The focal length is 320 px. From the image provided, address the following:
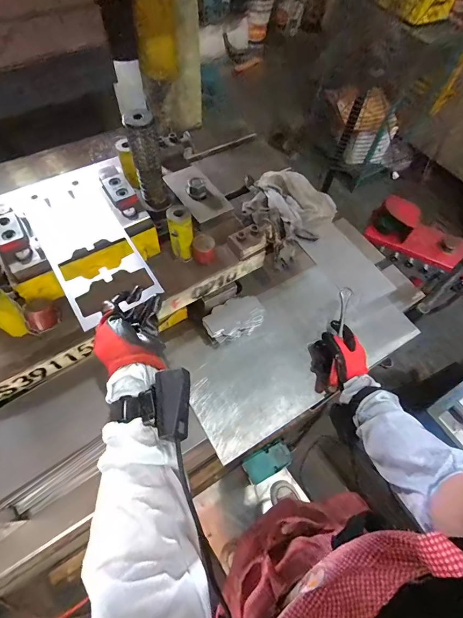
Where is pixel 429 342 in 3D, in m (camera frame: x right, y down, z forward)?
(1.107, 0.185, 1.789)

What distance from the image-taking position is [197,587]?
0.846 ft

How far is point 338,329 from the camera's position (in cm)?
66.3

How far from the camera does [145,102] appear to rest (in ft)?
2.911

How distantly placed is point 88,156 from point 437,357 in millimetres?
1990

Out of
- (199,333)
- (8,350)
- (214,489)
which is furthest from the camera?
(214,489)

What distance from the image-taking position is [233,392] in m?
0.624

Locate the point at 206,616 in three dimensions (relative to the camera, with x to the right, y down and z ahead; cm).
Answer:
(-1.8, 23.3, 23.9)

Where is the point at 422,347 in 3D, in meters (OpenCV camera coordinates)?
(1.085, 0.216, 1.821)

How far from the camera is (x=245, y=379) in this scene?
2.104 feet

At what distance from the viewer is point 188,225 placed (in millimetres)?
558

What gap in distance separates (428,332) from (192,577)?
186.9 cm

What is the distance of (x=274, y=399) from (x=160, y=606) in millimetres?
416

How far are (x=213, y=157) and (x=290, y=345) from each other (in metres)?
0.657

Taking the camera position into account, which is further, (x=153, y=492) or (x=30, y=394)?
(x=30, y=394)

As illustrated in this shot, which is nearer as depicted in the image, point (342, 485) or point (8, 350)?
point (8, 350)

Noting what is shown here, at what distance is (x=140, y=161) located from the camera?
524 millimetres

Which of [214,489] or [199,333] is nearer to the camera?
[199,333]

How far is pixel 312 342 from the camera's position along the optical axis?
2.209ft

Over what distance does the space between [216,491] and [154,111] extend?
130.4 centimetres

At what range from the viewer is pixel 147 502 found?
287mm

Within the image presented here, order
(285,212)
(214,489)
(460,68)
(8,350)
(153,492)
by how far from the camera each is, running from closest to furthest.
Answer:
(153,492) < (8,350) < (285,212) < (214,489) < (460,68)

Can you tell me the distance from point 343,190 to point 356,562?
2.749 m
